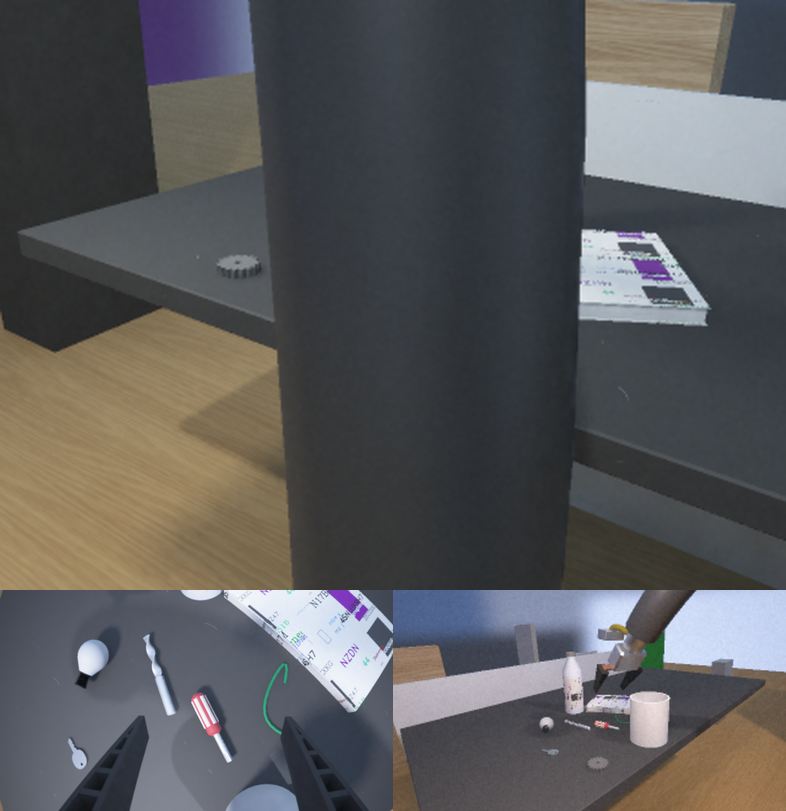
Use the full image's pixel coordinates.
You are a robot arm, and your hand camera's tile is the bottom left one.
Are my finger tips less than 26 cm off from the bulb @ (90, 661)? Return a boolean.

true

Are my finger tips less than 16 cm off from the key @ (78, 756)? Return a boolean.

false

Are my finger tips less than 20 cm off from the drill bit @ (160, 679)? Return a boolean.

true

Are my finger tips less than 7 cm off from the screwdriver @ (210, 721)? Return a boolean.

false

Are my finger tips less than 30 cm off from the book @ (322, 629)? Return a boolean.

true

